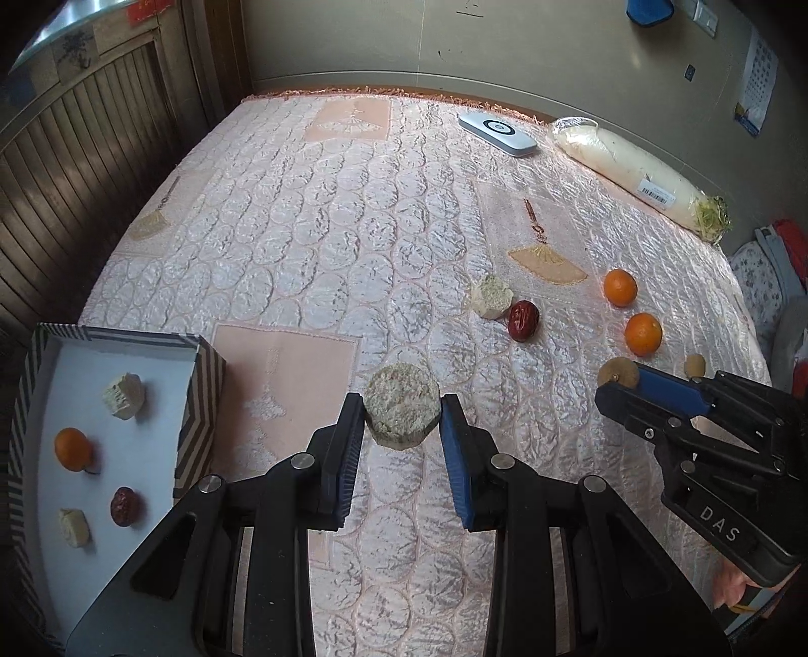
Looking at this photo, what's the depth of the date?
[a] 109 mm
[b] 189 mm
=> [b]
Checking: how far is the box located at (198, 405) from the pale cake located at (402, 411)?
[a] 25 mm
[b] 111 mm
[c] 52 mm
=> [b]
the quilt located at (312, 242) vs the box, which is further away
[a] the quilt
[b] the box
=> [a]
How wide is the pale cake, for grasping purposes?
[a] 16 mm
[b] 28 mm
=> [b]
What's the distance between the wrapped radish located at (638, 179) and the quilt?
[a] 157 mm
[b] 97 mm
[c] 408 mm
[d] 253 mm
=> [c]
